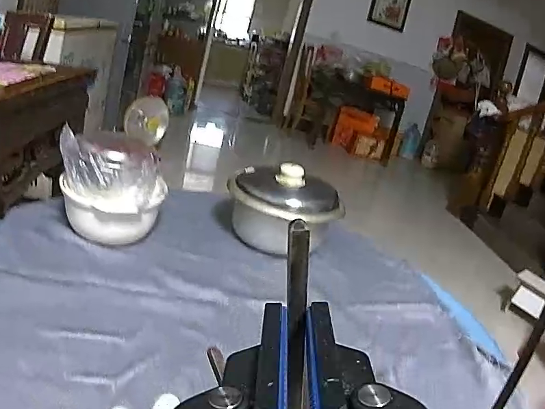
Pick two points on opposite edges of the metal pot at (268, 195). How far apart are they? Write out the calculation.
Physical size ≈ 19.9 cm
Edge pixels: (231, 215), (341, 202)
Size in pixels = √((341 − 231)² + (215 − 202)²) = 111 px
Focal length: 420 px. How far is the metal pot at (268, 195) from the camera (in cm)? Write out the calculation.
Distance = focal length × physical size ÷ size in pixels = 420 × 19.9 ÷ 111 = 75.3 cm
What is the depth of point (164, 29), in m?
4.423
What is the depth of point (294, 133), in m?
4.642
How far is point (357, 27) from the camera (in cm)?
464.1
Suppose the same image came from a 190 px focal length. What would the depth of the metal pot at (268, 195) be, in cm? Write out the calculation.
Distance = focal length × physical size ÷ size in pixels = 190 × 19.9 ÷ 111 = 34.1 cm
